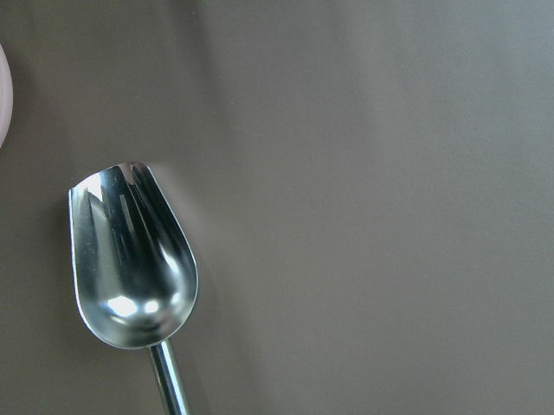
Query: The metal scoop at [135, 259] — depth in centimeters? Round it. Just the number.
Result: 33
Query: distance camera the surface at [516, 173]
Report lengths in centimeters. Round it. Just the number.
Result: 35
Query: How far does the camera sit from the surface at [210, 203] in centimeters? Round it. Just the number.
Result: 35
Query: the depth at the surface at [29, 36] in centimeters? Round it. Just the number.
Result: 34
Query: How far does the camera sit from the surface at [80, 140] in centimeters? Round it. Just the number.
Result: 35
Query: If I'm looking through this camera, how far away is the surface at [152, 242] in centimeters? Round it. Just the number.
Result: 33
